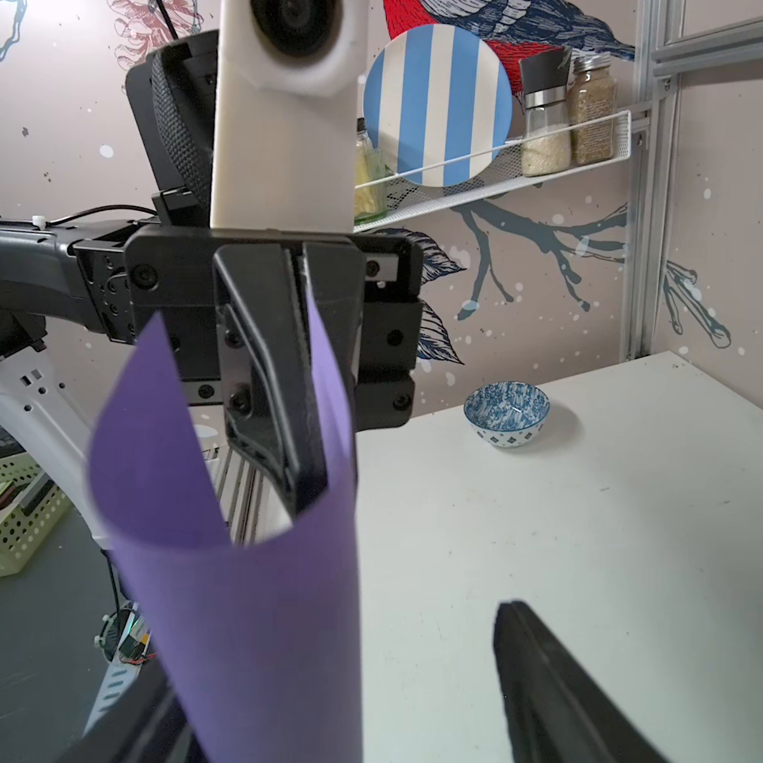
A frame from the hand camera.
Which side edge, left or right, would the blue patterned bowl at (505, 406) leave the frame through if it took the longest horizontal path out?
left
To group a napkin with the blue patterned bowl at (505, 406), which side of the photo, left or right, should it be placed on?
right
